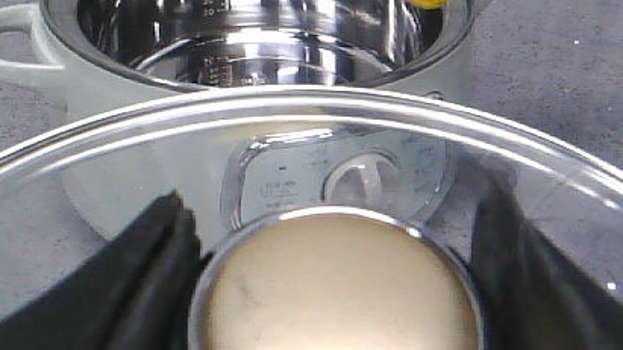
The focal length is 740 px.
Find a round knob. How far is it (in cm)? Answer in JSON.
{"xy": [364, 179], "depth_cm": 34.4}
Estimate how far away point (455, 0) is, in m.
0.420
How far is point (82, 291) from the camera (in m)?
0.084
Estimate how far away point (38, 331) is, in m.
0.076
